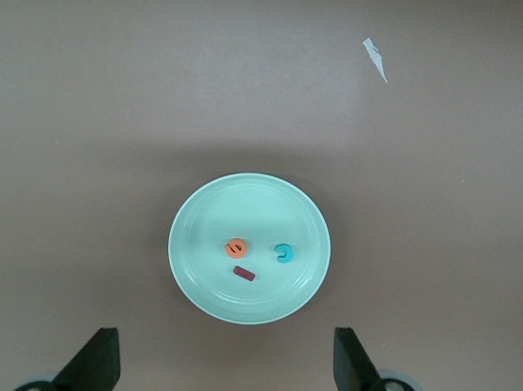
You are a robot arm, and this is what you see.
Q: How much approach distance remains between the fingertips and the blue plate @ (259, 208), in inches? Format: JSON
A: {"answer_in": 11.5}
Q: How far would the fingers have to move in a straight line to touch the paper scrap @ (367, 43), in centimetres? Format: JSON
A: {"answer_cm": 37.4}
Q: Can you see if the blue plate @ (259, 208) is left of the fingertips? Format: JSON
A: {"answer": false}
